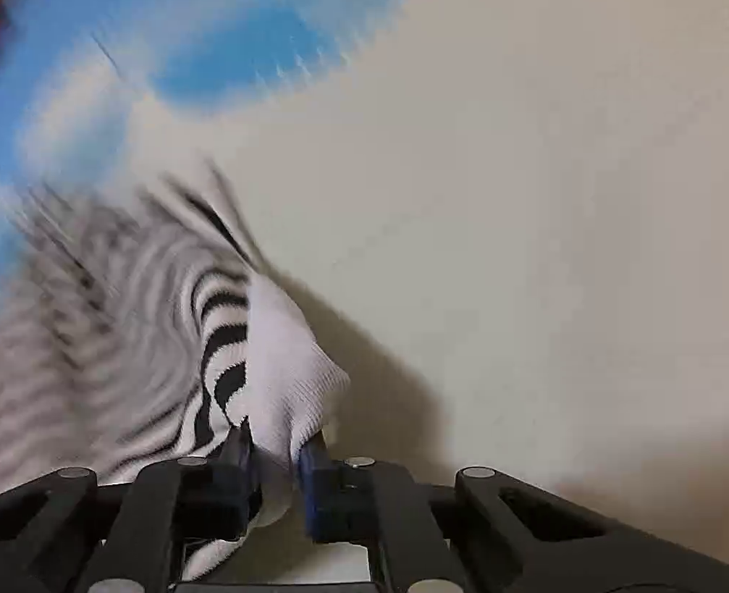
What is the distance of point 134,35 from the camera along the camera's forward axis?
1.558 ft

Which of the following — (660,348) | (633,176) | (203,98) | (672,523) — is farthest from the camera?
(203,98)

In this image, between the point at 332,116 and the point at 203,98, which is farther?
the point at 203,98

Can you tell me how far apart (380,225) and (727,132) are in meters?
0.191

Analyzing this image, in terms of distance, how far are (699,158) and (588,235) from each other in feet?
0.249

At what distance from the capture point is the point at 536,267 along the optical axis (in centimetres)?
23.2

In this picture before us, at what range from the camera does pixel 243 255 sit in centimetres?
28.1

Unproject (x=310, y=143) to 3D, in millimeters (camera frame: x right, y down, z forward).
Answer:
(-30, -90, 310)

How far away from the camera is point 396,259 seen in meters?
0.258

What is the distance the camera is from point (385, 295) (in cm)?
25.1

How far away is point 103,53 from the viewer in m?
0.485

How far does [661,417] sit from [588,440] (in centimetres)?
3.1

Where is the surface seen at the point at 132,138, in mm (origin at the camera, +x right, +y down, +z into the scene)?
(-176, -125, 383)

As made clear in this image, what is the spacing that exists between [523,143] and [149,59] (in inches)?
13.91

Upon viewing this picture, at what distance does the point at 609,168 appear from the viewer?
0.238 metres

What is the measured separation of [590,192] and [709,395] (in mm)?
106

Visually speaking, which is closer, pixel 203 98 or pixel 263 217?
pixel 263 217

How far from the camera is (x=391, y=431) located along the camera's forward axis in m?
0.222

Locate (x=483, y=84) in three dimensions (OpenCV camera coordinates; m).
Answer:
(0.070, -0.118, 0.286)

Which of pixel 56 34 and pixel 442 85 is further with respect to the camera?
pixel 56 34

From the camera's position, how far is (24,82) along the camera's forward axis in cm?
55.6

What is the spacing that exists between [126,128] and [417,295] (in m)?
0.291

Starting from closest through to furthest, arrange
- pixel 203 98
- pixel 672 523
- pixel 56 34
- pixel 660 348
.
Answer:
pixel 672 523 < pixel 660 348 < pixel 203 98 < pixel 56 34
